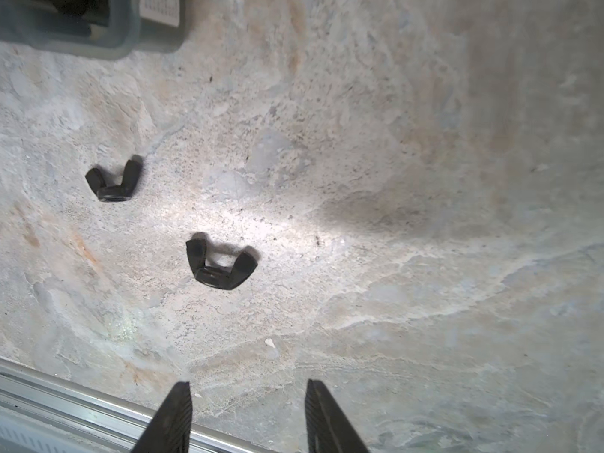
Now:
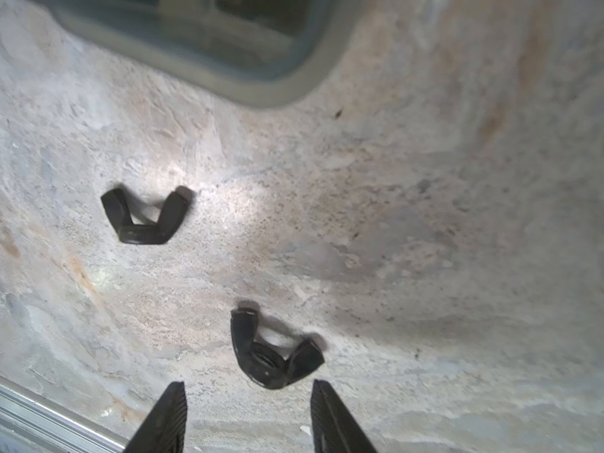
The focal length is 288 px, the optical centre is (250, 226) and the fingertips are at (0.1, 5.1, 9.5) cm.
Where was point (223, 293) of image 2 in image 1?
[180, 231]
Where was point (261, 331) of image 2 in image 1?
[212, 256]
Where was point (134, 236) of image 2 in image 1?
[110, 198]
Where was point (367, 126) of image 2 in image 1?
[229, 82]
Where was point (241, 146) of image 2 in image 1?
[163, 116]
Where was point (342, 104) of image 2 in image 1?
[211, 72]
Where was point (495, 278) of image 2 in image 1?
[339, 163]
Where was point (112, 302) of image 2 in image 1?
[108, 265]
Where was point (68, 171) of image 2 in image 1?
[63, 166]
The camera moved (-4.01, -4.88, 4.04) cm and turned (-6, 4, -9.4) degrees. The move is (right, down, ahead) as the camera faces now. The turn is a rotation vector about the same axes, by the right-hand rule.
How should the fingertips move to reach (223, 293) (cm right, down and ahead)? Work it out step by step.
In image 1: (180, 231)
Lens distortion: small
Corrected for the turn = (180, 231) rotated by (6, -4, 9.4) degrees = (161, 187)
Shift in y = 187 - 293 = -106 px
Pixels from centre = 187 - 226 = -39 px
Depth = (focal length * move down - pixels from centre * move ahead) / shift = (288 * (-4.88) - (-39) * 4.04) / (-106) = (-1405.44 - (-157.56)) / (-106) = -1247.88 / (-106) = 11.8 cm
Right of the camera: about -1.1 cm
Down from the camera: about 2.5 cm
Offset = (right, down, depth) - fingertips = (-1.1, 2.5, 11.8) - (0.1, 5.1, 9.5) = (-1.2, -2.6, 2.3) cm
Between the fingers? no
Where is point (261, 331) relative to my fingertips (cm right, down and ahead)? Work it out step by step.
In image 1: (212, 256)
Lens distortion: small
Corrected for the turn = (212, 256) rotated by (6, -4, 9.4) degrees = (190, 218)
Shift in y = 218 - 331 = -113 px
Pixels from centre = 218 - 226 = -8 px
Depth = (focal length * move down - pixels from centre * move ahead) / shift = (288 * (-4.88) - (-8) * 4.04) / (-113) = (-1405.44 - (-32.32)) / (-113) = -1373.12 / (-113) = 12.2 cm
Right of the camera: about 0.5 cm
Down from the camera: about 4.1 cm
Offset = (right, down, depth) - fingertips = (0.5, 4.1, 12.2) - (0.1, 5.1, 9.5) = (0.4, -1.0, 2.7) cm
Between the fingers? no
